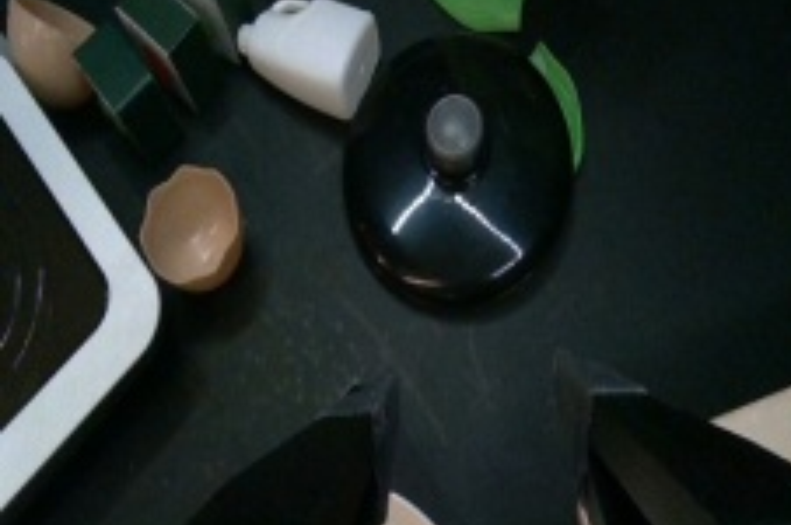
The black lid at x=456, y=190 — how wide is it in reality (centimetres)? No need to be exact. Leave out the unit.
10
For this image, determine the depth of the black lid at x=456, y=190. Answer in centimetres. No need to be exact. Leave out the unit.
25
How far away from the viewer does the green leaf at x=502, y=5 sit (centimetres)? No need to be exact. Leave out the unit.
29
